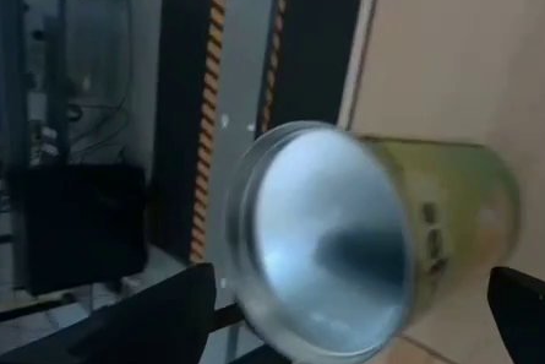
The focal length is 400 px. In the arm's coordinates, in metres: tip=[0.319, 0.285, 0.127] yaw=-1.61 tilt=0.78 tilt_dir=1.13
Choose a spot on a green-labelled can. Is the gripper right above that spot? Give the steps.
Green-labelled can: at (360, 239)
Going straight down, the gripper lands at: (362, 287)
Error right in the picture ≈ 0.009 m
Error up in the picture ≈ 0.015 m
Picture right, in the arm's axes = (cos(yaw), sin(yaw)) = (cos(-1.61), sin(-1.61)) = (-0.039, -0.999)
Picture up, in the arm's axes = (-sin(yaw), cos(yaw)) = (0.999, -0.039)
Move = error right × picture right + error up × picture up = 0.009 × (-0.039, -0.999) + 0.015 × (0.999, -0.039) = (0.015, -0.010) m
Target = tip + move = (0.319, 0.285) + (0.015, -0.010) = (0.334, 0.275) m
Distance to move = √(0.015² + (-0.010)²) = 0.018 m
Lined up (within 0.02 m)? 0.018 < 0.02, so yes
